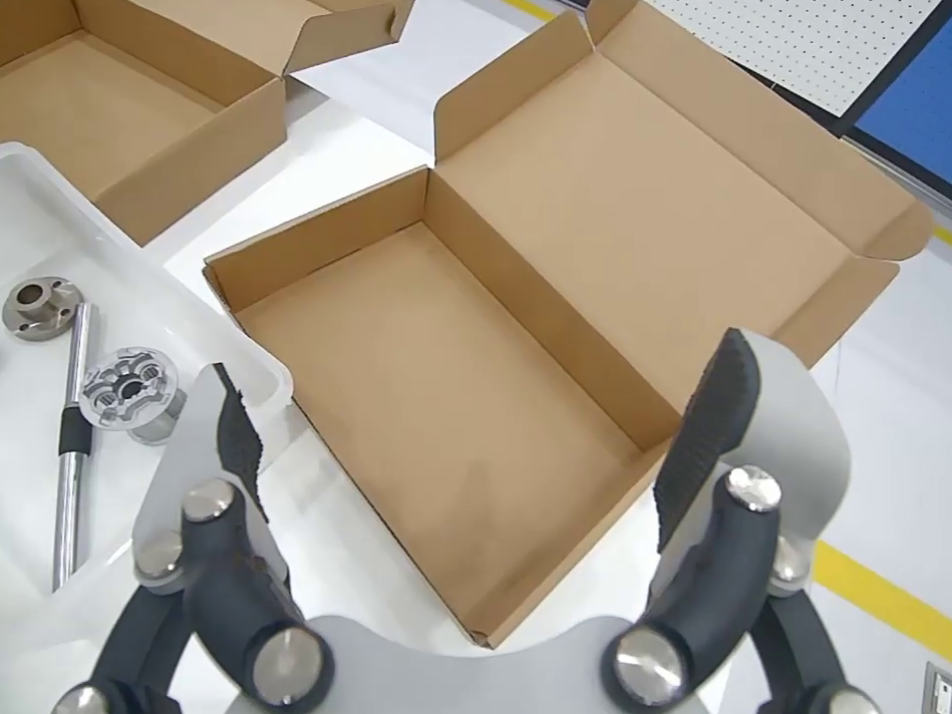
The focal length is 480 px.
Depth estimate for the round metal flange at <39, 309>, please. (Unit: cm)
34.5 cm
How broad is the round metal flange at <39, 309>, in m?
0.051 m
